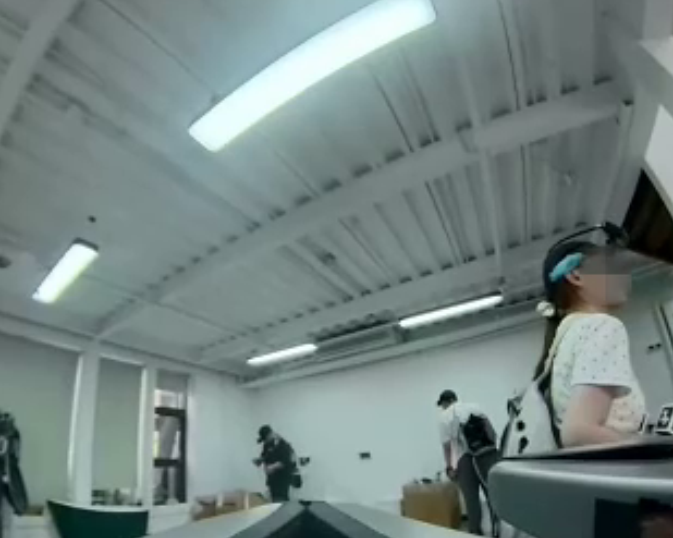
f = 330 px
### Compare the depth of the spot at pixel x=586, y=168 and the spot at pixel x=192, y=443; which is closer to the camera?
The spot at pixel x=586, y=168 is closer to the camera.

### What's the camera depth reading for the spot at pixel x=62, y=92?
Somewhere near 4 ft.

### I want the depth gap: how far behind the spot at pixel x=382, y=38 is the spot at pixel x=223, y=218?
by 4 ft

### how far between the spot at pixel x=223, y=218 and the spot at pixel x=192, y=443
My estimate is 12 ft.

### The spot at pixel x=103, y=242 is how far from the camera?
8 ft from the camera.

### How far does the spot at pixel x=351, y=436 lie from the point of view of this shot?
Estimated at 15 ft.

